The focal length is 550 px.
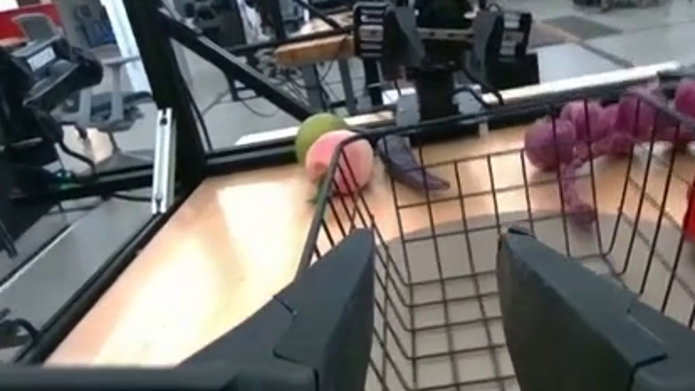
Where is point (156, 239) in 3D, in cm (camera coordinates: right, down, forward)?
(-22.0, 5.0, 64.9)

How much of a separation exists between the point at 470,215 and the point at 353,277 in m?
0.46

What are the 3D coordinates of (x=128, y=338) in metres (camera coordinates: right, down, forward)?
(-0.181, 0.118, 0.470)

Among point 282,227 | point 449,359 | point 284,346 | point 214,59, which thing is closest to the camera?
point 284,346

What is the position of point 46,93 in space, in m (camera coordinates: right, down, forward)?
(-0.424, -0.146, 0.782)

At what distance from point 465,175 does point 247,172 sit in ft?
1.10

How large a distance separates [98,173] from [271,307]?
88.1cm

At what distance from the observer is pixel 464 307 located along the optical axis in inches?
15.75

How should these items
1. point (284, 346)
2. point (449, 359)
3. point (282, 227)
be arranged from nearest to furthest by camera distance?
point (284, 346), point (449, 359), point (282, 227)

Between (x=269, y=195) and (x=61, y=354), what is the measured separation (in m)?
0.29

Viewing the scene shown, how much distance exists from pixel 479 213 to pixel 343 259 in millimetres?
453

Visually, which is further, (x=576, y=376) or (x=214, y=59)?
(x=214, y=59)

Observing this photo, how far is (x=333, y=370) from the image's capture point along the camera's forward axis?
64 mm

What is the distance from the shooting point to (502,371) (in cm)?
33.6

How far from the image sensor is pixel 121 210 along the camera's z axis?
79.4cm

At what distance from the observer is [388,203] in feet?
1.93

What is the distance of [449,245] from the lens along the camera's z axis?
48.4 cm

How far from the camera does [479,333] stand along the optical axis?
14.69 inches

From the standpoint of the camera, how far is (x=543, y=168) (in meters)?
0.56

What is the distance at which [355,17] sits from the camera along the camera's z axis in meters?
0.57

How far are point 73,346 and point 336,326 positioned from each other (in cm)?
48.8

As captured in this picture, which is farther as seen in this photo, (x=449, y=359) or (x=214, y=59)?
(x=214, y=59)
